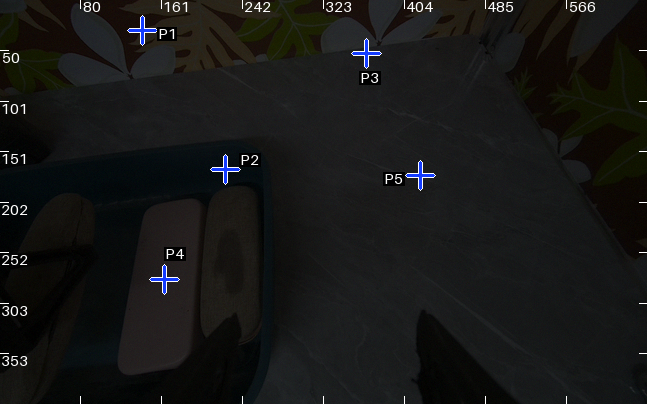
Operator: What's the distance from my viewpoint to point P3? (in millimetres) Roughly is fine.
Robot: 430 millimetres
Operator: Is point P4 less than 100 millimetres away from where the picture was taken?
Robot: No
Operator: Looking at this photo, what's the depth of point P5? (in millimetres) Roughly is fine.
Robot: 315 millimetres
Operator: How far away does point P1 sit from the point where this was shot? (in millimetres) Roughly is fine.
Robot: 395 millimetres
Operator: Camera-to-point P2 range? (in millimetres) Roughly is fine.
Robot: 289 millimetres
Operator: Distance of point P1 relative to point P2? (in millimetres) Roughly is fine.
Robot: 326 millimetres
